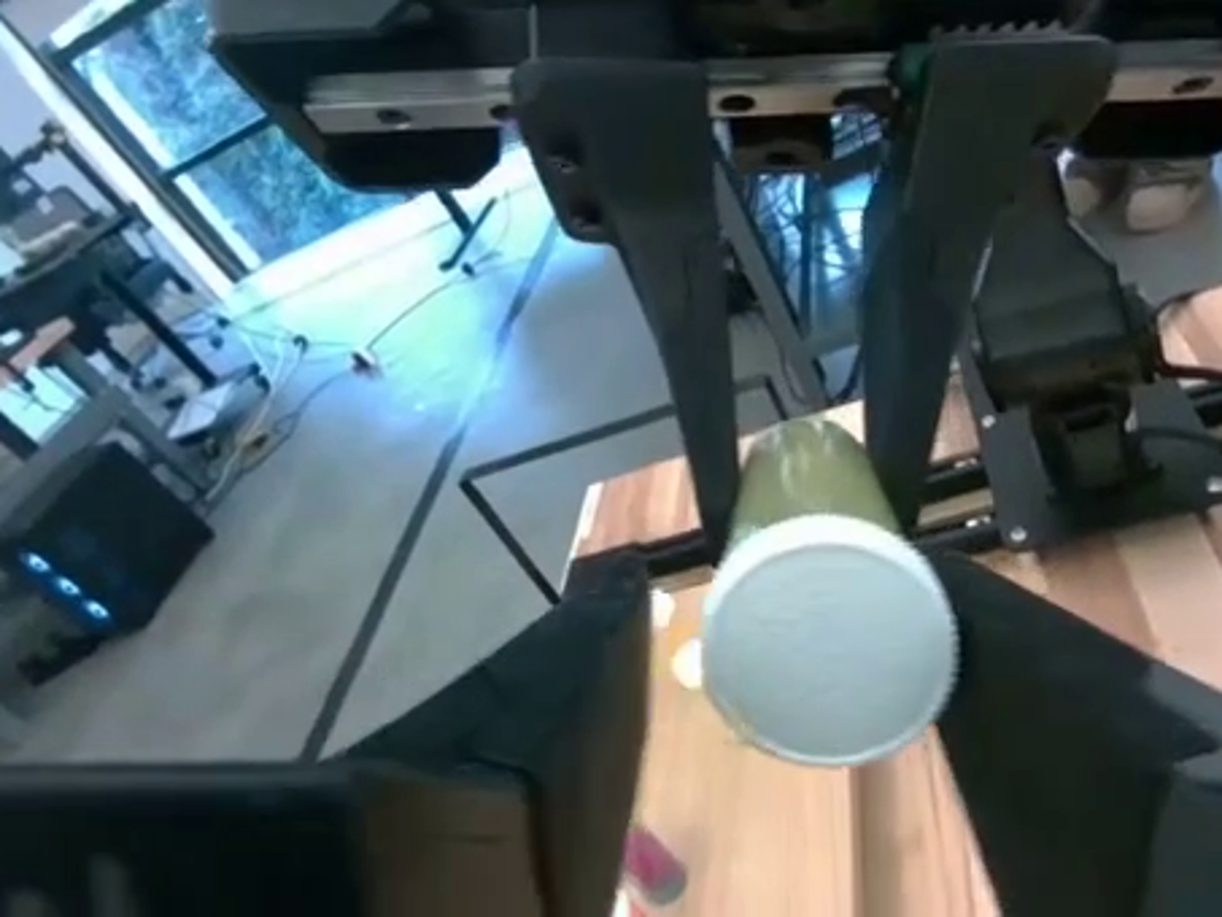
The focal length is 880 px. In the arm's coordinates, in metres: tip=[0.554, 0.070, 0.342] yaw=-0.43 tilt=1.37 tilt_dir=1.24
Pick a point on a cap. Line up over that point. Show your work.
Cap: at (826, 640)
Going straight down, the gripper lands at: (780, 592)
Error right in the image ≈ 0.007 m
Error up in the image ≈ -0.020 m
Image right, in the arm's axes = (cos(yaw), sin(yaw)) = (cos(-0.43), sin(-0.43)) = (0.909, -0.417)
Image up, in the arm's axes = (-sin(yaw), cos(yaw)) = (0.417, 0.909)
Move = error right × image right + error up × image up = 0.007 × (0.909, -0.417) + (-0.020) × (0.417, 0.909) = (-0.002, -0.021) m
Target = tip + move = (0.554, 0.070) + (-0.002, -0.021) = (0.552, 0.049) m
Length of the move = √((-0.002)² + (-0.021)²) = 0.021 m
Lined up before moving (within 0.02 m)? 0.021 ≥ 0.02, so no
